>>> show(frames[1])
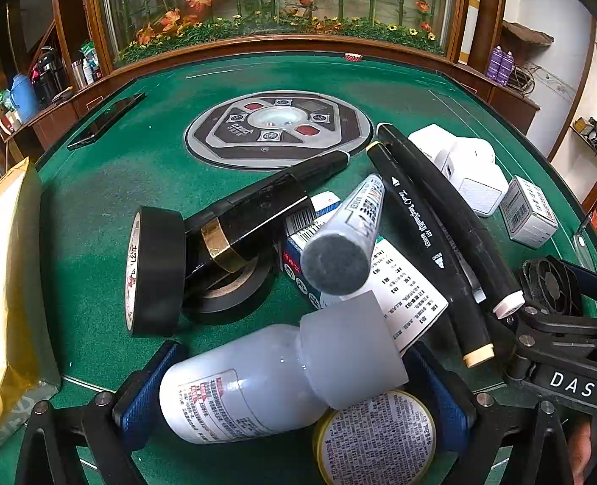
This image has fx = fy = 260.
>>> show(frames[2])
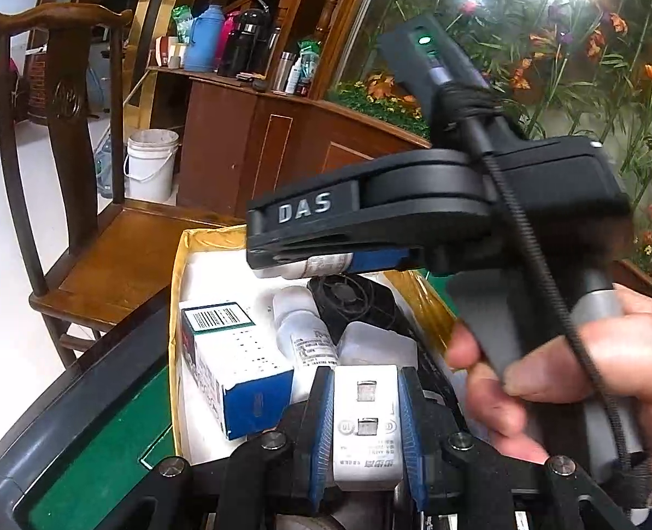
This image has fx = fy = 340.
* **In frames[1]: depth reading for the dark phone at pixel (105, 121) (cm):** 29.0
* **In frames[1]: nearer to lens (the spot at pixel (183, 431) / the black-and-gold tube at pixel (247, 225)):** spot at pixel (183, 431)
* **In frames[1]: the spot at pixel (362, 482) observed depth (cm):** 5.5
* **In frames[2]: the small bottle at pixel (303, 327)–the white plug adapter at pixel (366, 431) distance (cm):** 10.2
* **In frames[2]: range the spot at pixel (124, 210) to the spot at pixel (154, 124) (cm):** 129.2
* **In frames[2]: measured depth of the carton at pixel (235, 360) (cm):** 13.9
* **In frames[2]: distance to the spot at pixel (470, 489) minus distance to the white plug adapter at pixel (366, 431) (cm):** -4.5
